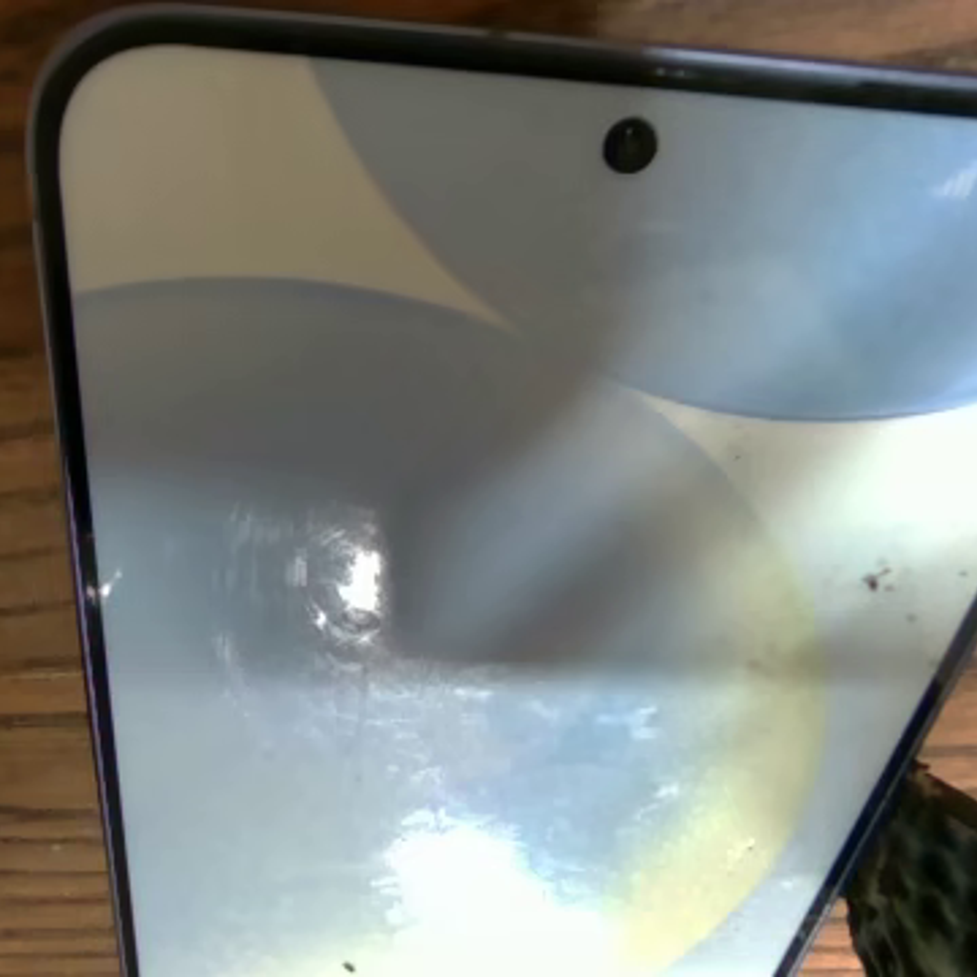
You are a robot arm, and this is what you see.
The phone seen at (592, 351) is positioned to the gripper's right.
